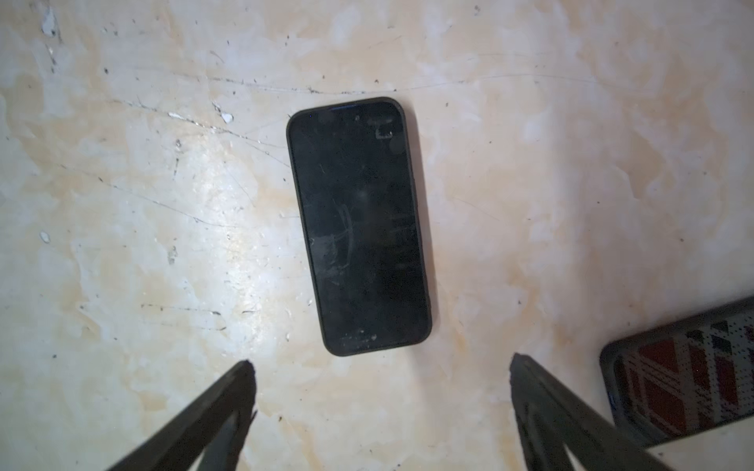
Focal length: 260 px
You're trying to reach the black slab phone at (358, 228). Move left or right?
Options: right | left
left
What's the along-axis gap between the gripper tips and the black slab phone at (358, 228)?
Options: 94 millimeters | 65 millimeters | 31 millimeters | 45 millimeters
94 millimeters
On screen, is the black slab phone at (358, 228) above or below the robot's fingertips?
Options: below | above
above
